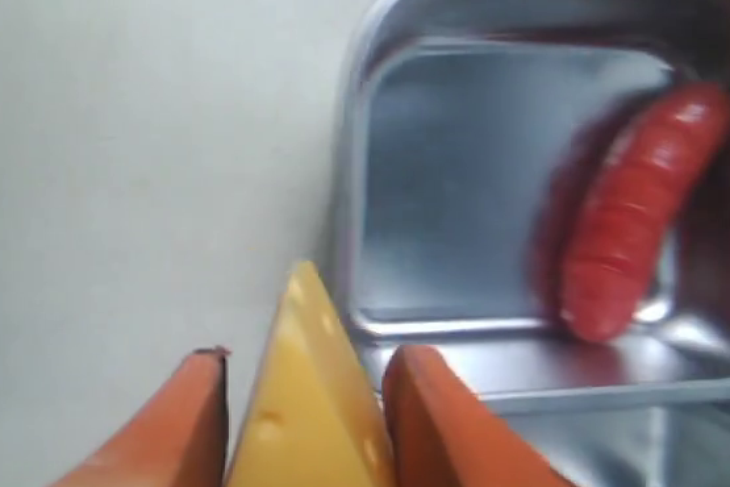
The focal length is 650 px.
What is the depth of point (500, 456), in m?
0.081
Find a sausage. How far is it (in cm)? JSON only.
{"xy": [655, 163], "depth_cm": 21.5}
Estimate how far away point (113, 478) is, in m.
0.075
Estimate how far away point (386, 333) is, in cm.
23.2
